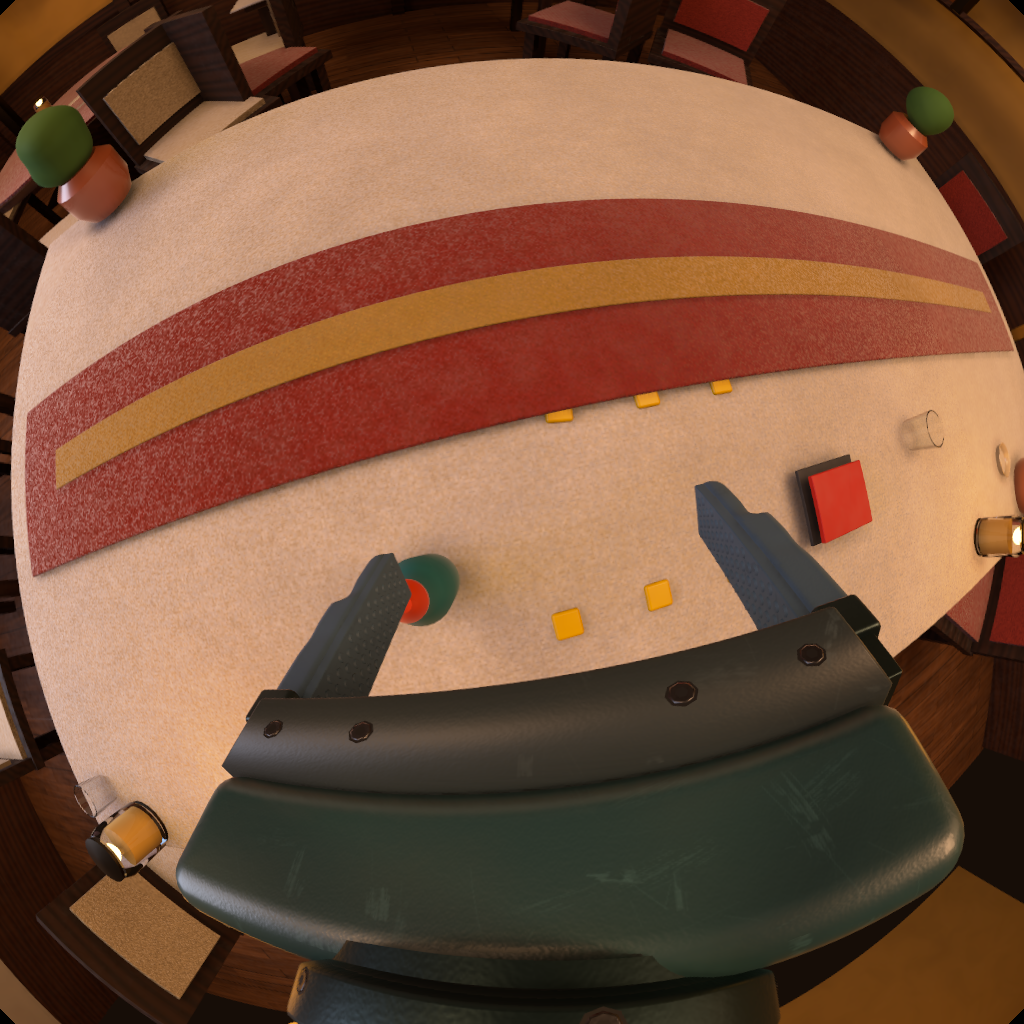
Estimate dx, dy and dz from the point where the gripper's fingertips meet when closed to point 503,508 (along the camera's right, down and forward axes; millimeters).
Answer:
(-22, -16, 392)

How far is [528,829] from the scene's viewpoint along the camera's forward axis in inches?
1.58

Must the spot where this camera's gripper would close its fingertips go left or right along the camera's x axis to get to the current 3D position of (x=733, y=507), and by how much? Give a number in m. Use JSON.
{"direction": "right", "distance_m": 0.055}

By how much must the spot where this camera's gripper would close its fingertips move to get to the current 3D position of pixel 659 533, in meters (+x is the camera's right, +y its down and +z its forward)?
(0.187, 0.017, 0.404)

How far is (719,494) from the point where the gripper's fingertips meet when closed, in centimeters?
6.3

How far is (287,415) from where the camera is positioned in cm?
52.1

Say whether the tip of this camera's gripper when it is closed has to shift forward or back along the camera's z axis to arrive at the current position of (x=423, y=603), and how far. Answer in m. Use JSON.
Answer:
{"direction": "forward", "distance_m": 0.180}

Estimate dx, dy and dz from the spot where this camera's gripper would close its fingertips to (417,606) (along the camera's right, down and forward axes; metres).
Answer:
(-0.086, 0.063, 0.174)

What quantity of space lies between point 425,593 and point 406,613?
0.078 feet

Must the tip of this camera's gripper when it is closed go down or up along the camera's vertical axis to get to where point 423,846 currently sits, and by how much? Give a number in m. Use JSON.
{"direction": "down", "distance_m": 0.029}

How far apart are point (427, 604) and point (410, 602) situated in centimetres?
1.9

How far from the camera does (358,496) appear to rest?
1.749ft

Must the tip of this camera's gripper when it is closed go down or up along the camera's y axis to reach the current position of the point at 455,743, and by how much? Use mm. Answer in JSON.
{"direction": "down", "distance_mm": 22}

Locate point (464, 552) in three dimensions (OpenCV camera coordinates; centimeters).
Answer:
(-6.0, 5.1, 53.8)

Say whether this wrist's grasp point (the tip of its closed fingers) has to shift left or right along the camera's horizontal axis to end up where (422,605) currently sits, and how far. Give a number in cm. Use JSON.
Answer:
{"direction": "left", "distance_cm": 8.2}

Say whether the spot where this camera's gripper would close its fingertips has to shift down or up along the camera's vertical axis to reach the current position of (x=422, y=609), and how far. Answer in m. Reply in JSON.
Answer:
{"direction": "down", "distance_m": 0.066}

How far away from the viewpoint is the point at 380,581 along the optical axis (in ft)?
0.466

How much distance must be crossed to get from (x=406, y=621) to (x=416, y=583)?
3.2 cm

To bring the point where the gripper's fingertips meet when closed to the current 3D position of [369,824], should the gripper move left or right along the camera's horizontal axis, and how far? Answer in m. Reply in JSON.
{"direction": "left", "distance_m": 0.030}

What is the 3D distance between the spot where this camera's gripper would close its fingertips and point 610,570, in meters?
0.418
